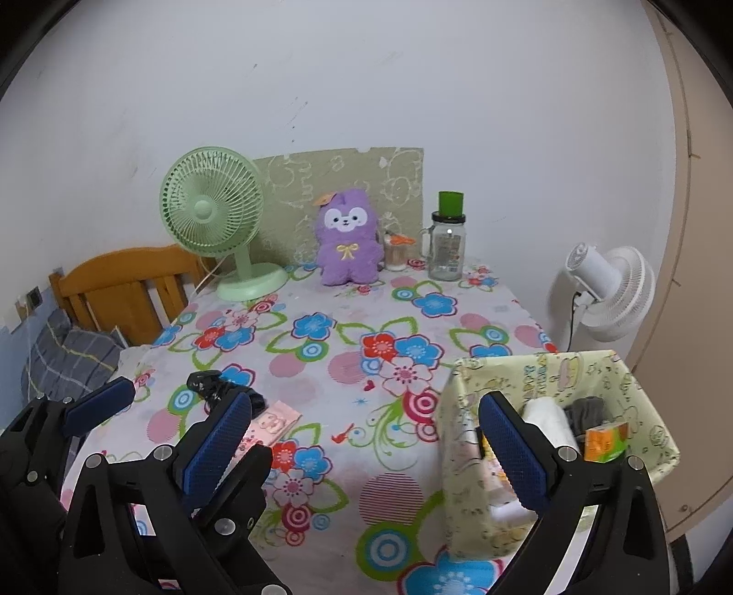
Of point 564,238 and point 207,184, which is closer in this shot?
point 207,184

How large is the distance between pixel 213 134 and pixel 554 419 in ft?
2.723

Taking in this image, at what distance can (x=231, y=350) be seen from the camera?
411 millimetres

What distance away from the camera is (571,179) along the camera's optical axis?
0.570 metres

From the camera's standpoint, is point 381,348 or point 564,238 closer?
point 381,348

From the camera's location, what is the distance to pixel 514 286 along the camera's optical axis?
2.447ft

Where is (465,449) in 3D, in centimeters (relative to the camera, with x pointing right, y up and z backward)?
(6.5, -8.7, -15.8)

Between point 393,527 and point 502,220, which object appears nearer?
point 393,527

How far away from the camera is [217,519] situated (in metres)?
0.062

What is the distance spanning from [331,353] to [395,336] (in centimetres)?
9.9

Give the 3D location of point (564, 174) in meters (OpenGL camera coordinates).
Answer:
(0.557, 0.387, -0.566)

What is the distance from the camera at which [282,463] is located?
24.9 cm

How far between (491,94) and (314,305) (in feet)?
2.158

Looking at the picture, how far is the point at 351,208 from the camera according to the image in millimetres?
583

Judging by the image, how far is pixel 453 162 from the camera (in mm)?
582

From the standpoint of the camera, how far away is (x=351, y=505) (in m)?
0.210

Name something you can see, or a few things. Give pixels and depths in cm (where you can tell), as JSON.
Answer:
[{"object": "pink packet", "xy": [273, 424], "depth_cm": 28.2}, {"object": "green cap", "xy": [451, 203], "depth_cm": 50.6}, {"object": "purple plush toy", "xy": [349, 240], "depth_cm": 56.0}, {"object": "green desk fan", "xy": [216, 220], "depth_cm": 42.6}, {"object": "cream fabric bin", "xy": [550, 380], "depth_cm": 22.6}, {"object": "white fan", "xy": [609, 289]}]

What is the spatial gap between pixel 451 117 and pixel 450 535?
740 mm
